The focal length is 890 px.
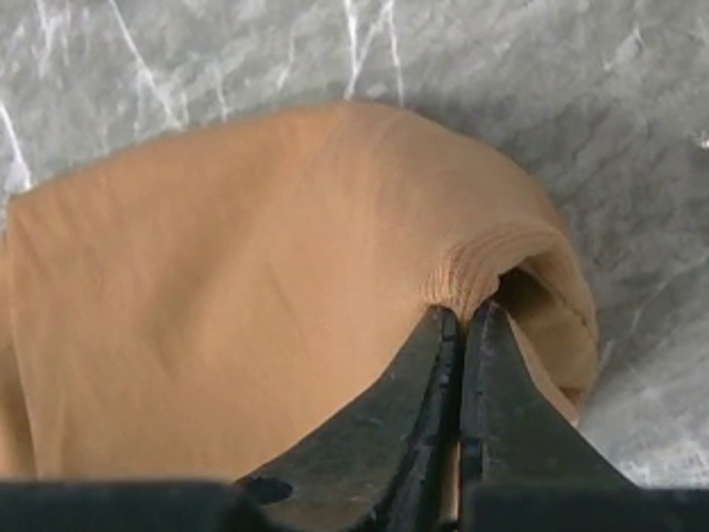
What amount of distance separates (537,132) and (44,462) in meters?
0.292

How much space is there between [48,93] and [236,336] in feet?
0.608

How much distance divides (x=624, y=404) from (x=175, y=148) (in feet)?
0.738

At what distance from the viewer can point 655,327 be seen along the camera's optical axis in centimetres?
28.8

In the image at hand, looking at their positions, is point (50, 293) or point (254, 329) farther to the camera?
point (50, 293)

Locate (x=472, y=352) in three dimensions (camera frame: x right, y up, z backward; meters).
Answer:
(0.016, -0.011, -0.119)

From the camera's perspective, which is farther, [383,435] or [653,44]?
[653,44]

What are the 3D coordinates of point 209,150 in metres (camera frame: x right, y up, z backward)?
(-0.060, 0.049, -0.390)

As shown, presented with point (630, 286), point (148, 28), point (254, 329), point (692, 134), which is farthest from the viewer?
point (148, 28)

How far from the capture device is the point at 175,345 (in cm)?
41.1

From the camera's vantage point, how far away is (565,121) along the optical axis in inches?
11.81

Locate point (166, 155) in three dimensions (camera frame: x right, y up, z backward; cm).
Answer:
(-8.2, 5.0, -41.0)

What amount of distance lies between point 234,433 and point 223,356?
0.110 ft

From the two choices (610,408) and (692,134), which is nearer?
(692,134)

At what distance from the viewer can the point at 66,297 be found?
0.445 metres

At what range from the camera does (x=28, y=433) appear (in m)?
0.466

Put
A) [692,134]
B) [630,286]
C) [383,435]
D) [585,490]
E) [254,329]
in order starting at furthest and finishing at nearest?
[254,329] > [630,286] > [692,134] > [383,435] > [585,490]

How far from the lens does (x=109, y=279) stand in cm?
42.9

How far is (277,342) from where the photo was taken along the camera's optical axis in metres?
0.377

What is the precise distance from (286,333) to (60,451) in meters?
0.148

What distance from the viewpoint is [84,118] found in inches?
18.37

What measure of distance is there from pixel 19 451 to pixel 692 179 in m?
0.351

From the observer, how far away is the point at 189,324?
0.405 meters
